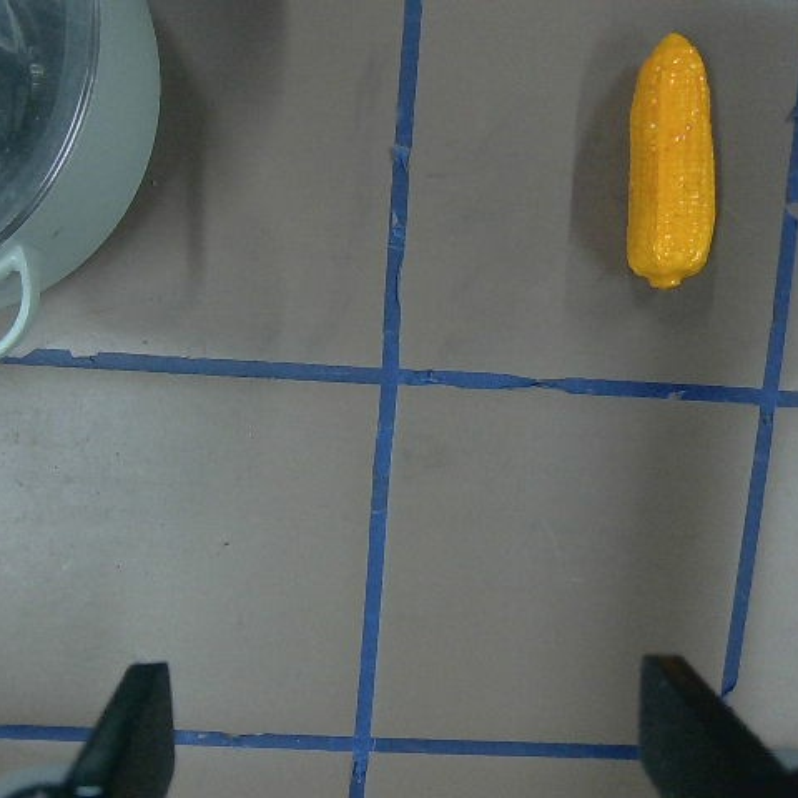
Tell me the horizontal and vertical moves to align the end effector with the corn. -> Right: 16.3 cm / up: 16.3 cm.
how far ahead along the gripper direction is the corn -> 26.6 cm.
